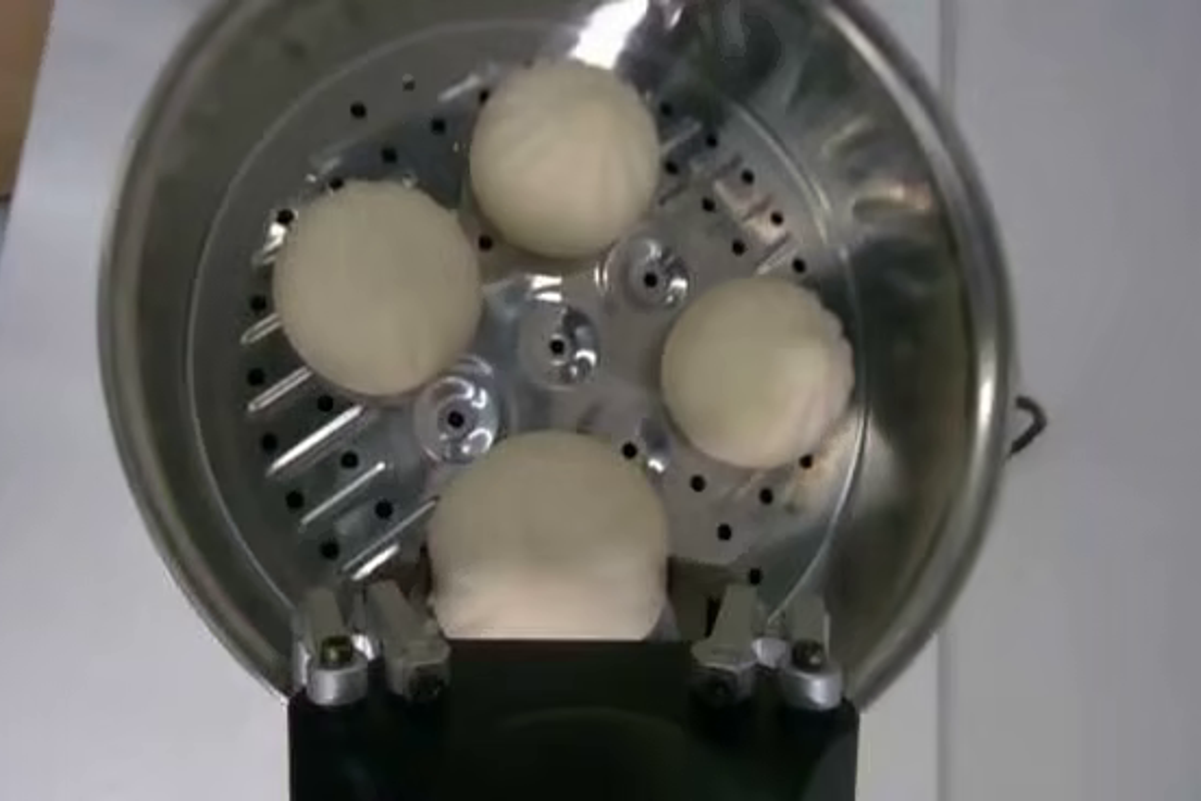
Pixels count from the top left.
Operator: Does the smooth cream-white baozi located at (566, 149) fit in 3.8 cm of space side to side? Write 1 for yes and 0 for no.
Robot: 0
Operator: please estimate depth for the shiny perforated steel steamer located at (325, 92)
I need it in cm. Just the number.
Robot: 28.4
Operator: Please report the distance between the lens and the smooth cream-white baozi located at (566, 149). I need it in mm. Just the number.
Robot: 253
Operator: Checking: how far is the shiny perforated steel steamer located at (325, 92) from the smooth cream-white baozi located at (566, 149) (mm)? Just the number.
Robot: 105
